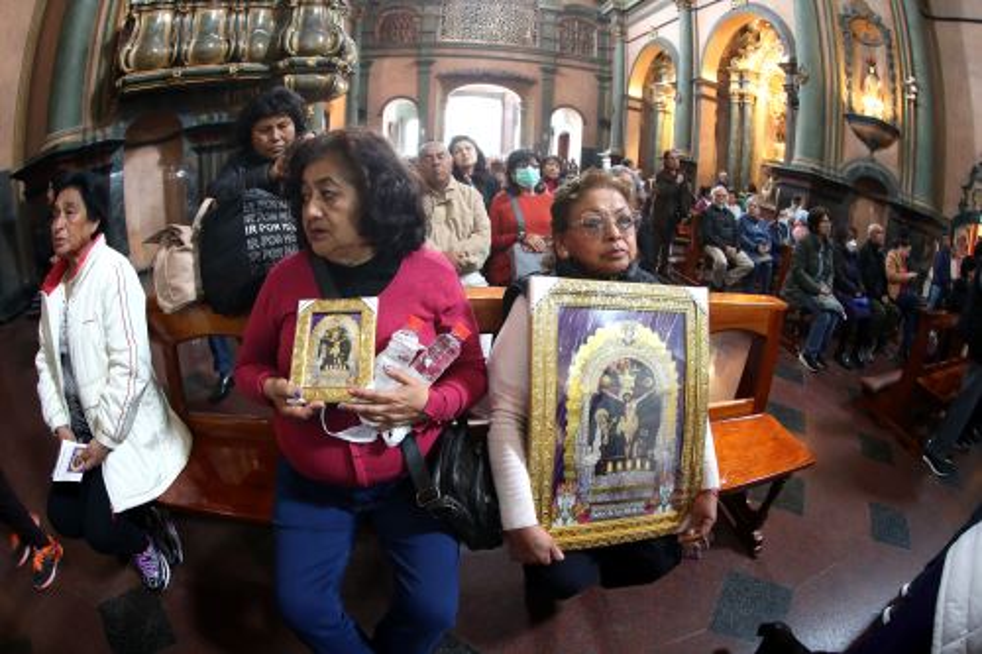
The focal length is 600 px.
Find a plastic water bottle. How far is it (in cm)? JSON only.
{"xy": [397, 354], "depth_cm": 111.0}
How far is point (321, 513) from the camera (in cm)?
119.5
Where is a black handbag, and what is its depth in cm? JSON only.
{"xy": [448, 468], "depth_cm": 118.9}
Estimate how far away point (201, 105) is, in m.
1.761
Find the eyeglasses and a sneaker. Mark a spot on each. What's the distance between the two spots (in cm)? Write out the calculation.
Eyeglasses: pixel (605, 220), depth ≈ 122.4 cm
Sneaker: pixel (165, 535), depth ≈ 161.7 cm
Difference across the image ≈ 135.3 cm
Depth difference = 161.7 - 122.4 = 39.3 cm
Total distance = sqrt(difference across the image^2 + depth difference^2) = sqrt(135.3^2 + 39.3^2) = 140.9 cm
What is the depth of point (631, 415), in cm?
116.2
